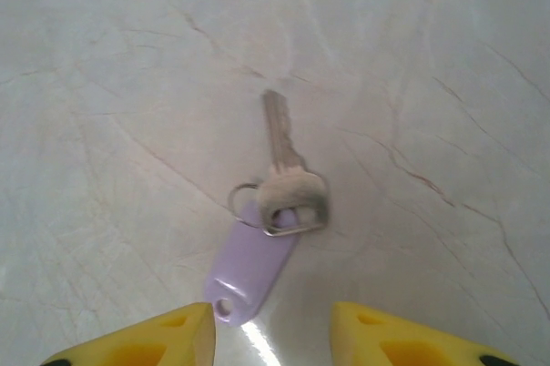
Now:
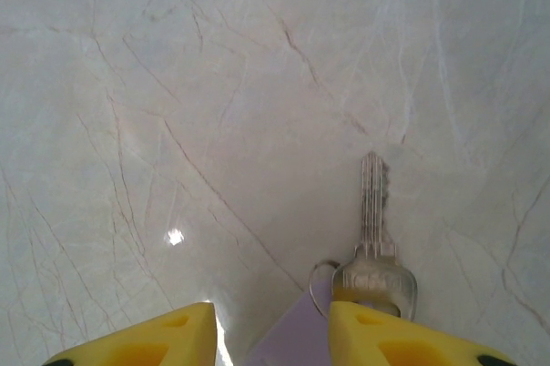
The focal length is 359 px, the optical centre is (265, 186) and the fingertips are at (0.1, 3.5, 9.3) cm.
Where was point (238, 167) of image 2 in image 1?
[172, 134]
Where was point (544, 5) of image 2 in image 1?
out of view
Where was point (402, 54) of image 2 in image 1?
[277, 7]
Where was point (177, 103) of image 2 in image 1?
[121, 100]
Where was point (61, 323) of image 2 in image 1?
[67, 300]
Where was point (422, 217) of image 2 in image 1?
[318, 128]
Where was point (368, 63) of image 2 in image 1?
[253, 23]
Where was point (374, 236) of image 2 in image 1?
[282, 155]
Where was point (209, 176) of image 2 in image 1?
[154, 148]
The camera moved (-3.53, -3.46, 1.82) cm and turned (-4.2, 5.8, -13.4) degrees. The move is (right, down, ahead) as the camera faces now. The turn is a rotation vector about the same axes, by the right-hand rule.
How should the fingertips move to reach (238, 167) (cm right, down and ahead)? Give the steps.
In image 1: (172, 134)
Lens distortion: small
Corrected for the turn = (172, 134) rotated by (4.2, -5.8, 13.4) degrees = (149, 79)
Disparity in x = 149 - 238 = -89 px
Pixels from centre = 149 - 265 = -116 px
Depth = (focal length * move right - pixels from centre * move ahead) / disparity = (359 * (-3.53) - (-116) * 1.82) / (-89) = (-1267.27 - (-211.12)) / (-89) = -1056.15 / (-89) = 11.9 cm
Right of the camera = (x - centre x) * depth / focal length = (238 - 265) * 11.9 / 359 = -0.9 cm
Down from the camera = (y - centre y) * depth / focal length = (167 - 186) * 11.9 / 359 = -0.6 cm
From the fingertips = (right, down, depth) - fingertips = (-0.9, -0.6, 11.9) - (0.1, 3.5, 9.3) = (-1.0, -4.1, 2.6) cm
Between the fingers? no
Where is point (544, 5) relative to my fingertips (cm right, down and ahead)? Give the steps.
In image 1: out of view, so can't triangulate
Depth by eye ~ 10.4 cm
Right of the camera = (x - centre x) * depth / focal length = (544 - 265) * 10.4 / 359 = 8.1 cm
Down from the camera = (y - centre y) * depth / focal length = (5 - 186) * 10.4 / 359 = -5.2 cm
From the fingertips = (right, down, depth) - fingertips = (8.1, -5.2, 10.4) - (0.1, 3.5, 9.3) = (8.0, -8.7, 1.1) cm
Between the fingers? no
